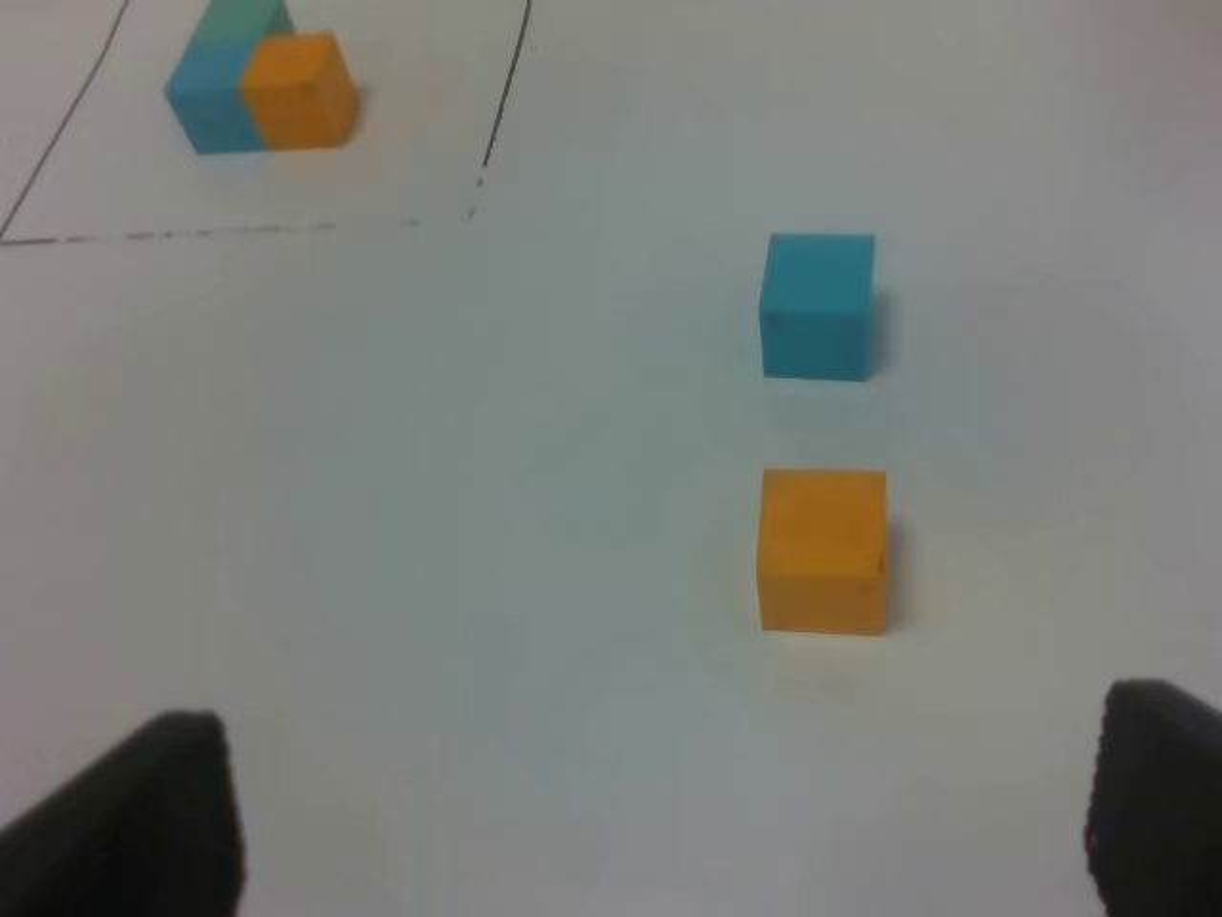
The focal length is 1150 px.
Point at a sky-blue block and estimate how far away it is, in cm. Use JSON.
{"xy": [816, 304], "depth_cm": 40.9}
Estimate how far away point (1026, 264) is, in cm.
45.2
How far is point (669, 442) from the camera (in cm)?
42.6
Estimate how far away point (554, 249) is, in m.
0.495
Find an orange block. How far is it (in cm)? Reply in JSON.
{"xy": [821, 564], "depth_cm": 35.1}
